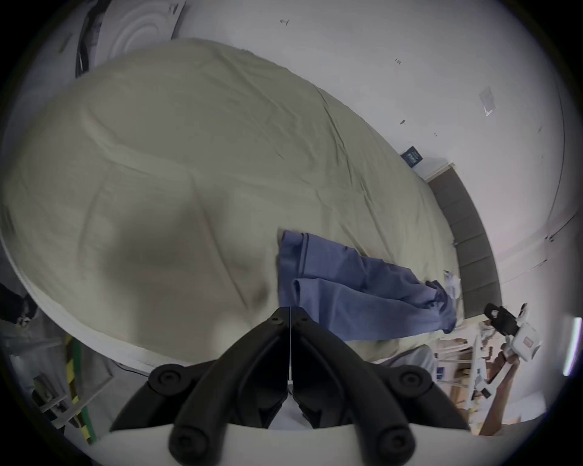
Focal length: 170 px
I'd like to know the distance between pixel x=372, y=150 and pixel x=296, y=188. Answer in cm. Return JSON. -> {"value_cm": 50.4}
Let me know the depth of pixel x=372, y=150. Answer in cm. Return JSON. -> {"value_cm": 57.0}
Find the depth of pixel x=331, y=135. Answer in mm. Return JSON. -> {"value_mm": 413}
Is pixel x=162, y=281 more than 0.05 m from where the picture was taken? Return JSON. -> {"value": true}
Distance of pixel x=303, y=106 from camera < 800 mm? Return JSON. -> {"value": true}
